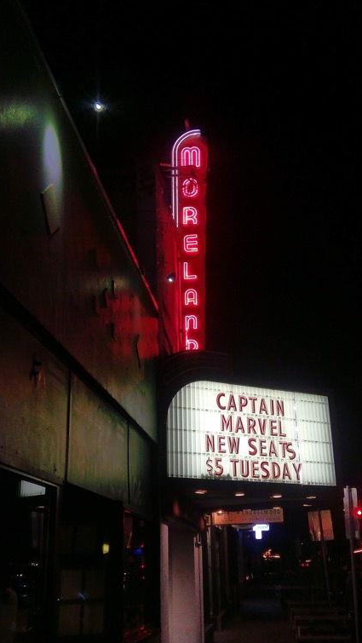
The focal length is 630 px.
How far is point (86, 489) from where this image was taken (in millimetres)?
6226

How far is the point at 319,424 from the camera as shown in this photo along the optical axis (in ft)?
41.9

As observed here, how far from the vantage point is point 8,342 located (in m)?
4.47

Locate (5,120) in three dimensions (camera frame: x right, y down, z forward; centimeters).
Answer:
(-124, -142, 450)

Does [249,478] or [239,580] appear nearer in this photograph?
[249,478]

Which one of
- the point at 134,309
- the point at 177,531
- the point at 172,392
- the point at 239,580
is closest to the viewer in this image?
the point at 134,309

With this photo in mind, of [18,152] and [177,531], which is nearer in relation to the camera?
[18,152]

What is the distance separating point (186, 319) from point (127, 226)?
8.26 ft

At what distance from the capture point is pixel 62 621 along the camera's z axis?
6.85 m

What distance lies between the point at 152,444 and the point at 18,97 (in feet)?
22.0

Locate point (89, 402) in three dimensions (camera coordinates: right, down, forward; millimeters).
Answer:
(-946, 833, 6509)

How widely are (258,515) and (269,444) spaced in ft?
28.0

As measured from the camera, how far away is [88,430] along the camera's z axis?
642 cm

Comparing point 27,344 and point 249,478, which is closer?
point 27,344

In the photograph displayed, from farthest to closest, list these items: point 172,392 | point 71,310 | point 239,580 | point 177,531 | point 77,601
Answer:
1. point 239,580
2. point 177,531
3. point 172,392
4. point 77,601
5. point 71,310

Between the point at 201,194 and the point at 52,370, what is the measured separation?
31.3 ft

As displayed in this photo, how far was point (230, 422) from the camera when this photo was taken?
38.6 ft

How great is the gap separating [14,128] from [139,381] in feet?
16.5

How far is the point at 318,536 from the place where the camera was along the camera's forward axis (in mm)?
20978

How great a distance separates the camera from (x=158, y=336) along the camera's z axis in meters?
11.0

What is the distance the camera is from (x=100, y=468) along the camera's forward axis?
686cm

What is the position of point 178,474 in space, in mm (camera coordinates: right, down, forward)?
(-44, 2621, 10770)

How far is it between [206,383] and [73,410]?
19.5 feet
